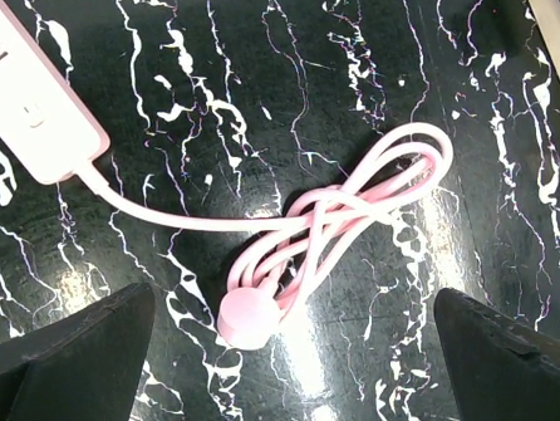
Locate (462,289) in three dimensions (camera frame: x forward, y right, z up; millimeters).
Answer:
(365, 139, -60)

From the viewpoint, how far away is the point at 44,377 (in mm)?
87

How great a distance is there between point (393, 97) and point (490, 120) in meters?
0.081

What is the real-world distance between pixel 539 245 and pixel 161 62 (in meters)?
0.313

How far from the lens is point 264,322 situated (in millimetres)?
289

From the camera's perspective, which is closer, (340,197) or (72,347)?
(72,347)

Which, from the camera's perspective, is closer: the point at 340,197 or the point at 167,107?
the point at 340,197

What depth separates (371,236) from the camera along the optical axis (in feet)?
1.146

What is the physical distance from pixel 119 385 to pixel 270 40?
0.875 ft

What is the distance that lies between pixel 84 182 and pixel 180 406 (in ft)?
0.516

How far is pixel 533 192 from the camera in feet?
1.240

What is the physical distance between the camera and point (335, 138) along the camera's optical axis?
0.344 meters

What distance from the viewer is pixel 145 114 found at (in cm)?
31.8

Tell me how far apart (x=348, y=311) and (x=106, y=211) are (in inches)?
6.94

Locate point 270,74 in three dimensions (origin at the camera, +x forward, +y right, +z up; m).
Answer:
(0.335, -0.006, 0.091)

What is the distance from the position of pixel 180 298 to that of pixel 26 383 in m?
0.242

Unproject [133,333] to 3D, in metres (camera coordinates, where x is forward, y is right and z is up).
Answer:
(0.134, -0.040, -0.034)

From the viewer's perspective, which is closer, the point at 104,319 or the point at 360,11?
the point at 104,319

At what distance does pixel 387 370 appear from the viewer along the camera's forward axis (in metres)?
0.351

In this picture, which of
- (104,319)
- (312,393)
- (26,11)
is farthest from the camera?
(312,393)

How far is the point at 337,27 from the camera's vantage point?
13.59 inches

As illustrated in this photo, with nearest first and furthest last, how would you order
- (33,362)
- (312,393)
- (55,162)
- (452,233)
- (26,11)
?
(33,362) → (55,162) → (26,11) → (312,393) → (452,233)

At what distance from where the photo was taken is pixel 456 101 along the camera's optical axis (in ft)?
1.195
